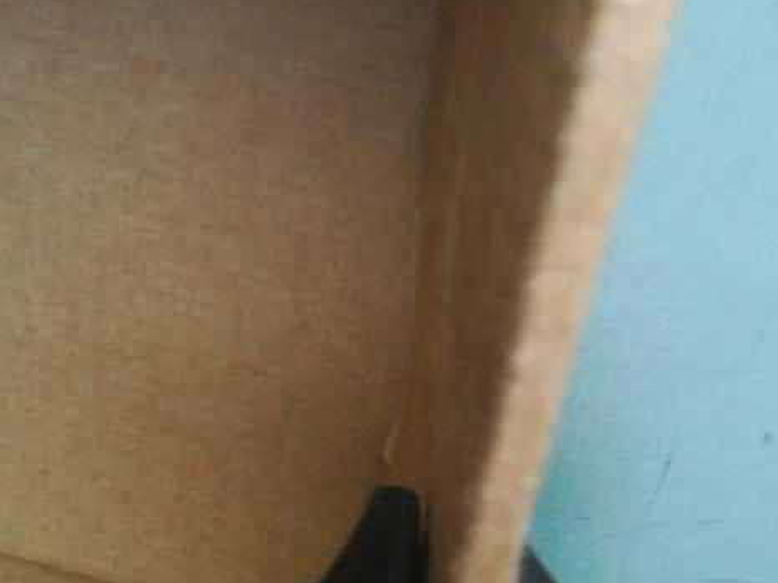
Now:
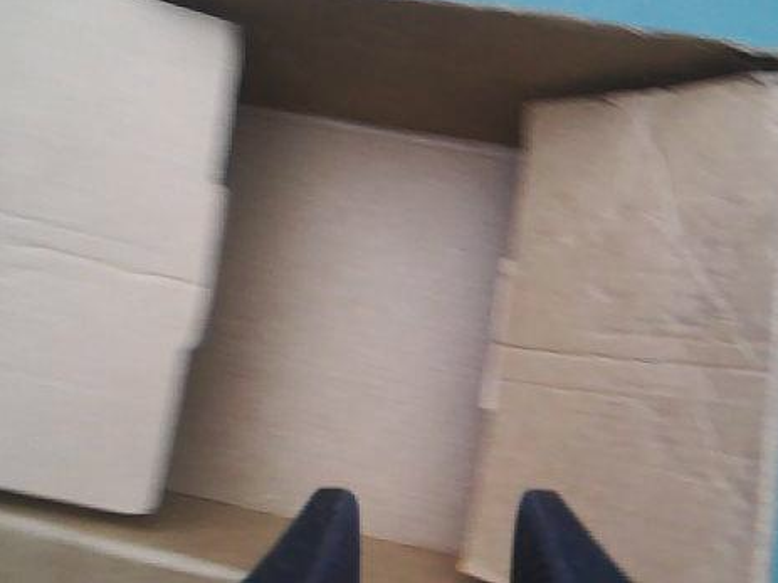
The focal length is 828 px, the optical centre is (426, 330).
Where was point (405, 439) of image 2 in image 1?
out of view
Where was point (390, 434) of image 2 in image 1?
out of view
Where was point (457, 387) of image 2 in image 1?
out of view
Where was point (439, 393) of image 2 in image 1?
out of view
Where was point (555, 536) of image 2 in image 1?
on the gripper
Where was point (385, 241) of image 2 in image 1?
out of view
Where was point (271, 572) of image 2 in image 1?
on the gripper
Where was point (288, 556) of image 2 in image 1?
on the gripper
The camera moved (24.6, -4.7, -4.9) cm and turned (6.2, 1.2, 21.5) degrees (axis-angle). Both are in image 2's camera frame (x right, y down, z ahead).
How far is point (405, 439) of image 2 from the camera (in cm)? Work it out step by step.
Same point in image 1: out of view, so can't triangulate
Depth by eye ≈ 35.8 cm
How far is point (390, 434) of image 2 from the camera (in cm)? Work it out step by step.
Same point in image 1: out of view, so can't triangulate
Depth by eye ≈ 35.9 cm
